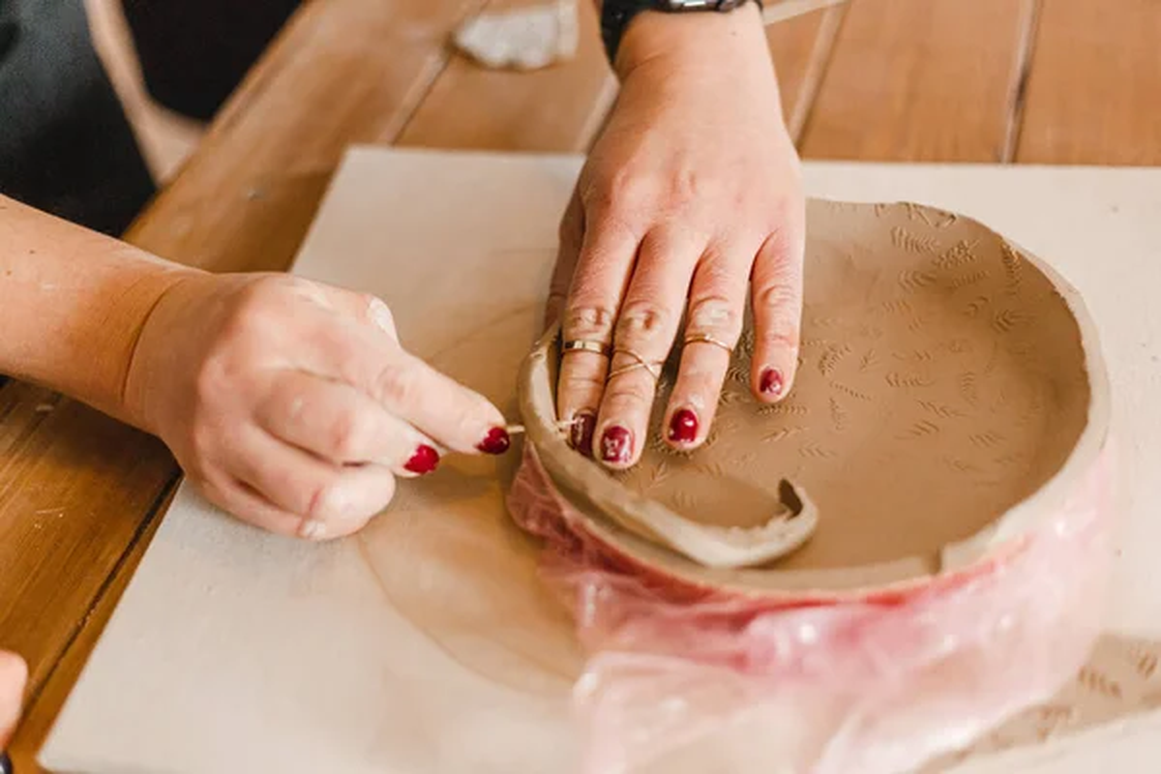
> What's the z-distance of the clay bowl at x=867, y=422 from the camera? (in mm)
604 mm
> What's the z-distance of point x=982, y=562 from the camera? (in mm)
529 mm
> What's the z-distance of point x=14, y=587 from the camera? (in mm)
598 mm
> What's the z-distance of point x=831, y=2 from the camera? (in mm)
869 mm
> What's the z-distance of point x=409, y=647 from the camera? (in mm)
564 mm
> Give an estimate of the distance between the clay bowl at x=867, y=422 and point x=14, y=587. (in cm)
29.4 cm
